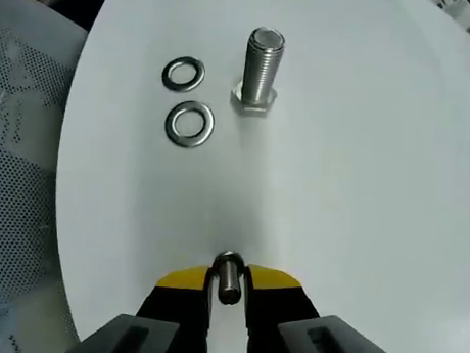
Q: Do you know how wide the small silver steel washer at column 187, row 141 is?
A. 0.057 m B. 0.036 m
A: B
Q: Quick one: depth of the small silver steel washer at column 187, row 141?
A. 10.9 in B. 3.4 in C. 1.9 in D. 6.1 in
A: D
